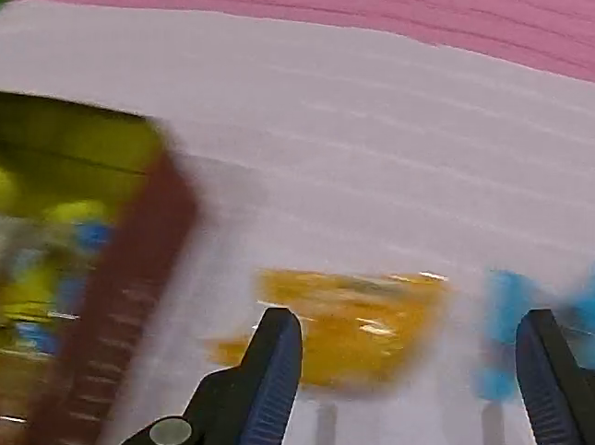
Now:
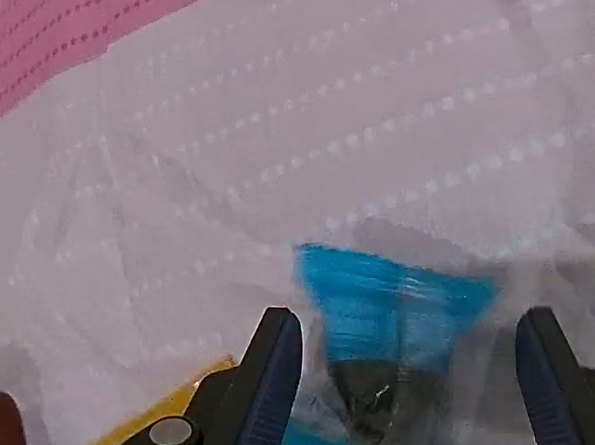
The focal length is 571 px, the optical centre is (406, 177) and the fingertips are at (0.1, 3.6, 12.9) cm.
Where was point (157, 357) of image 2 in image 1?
[384, 246]
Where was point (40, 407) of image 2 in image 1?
[233, 214]
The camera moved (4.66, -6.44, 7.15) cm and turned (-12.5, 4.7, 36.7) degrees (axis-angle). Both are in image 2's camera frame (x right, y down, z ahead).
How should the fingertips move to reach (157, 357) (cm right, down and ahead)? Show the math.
Match in image 1: (384, 246)
Lens distortion: too large to triangulate
Depth ≈ 14.7 cm
Right of the camera ≈ -7.1 cm
Down from the camera ≈ 5.2 cm
From the fingertips = (right, down, depth) - fingertips = (-7.1, 5.2, 14.7) - (0.1, 3.6, 12.9) = (-7.2, 1.6, 1.8) cm
Would closing now pinch that exact spot? no
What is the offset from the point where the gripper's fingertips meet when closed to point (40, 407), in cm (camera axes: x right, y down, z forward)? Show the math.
Match in image 1: (233, 214)
Lens distortion: too large to triangulate
Depth ≈ 15.5 cm
Right of the camera ≈ -12.6 cm
Down from the camera ≈ 7.9 cm
From the fingertips = (right, down, depth) - fingertips = (-12.6, 7.9, 15.5) - (0.1, 3.6, 12.9) = (-12.7, 4.3, 2.6) cm
Would closing now pinch that exact spot? no
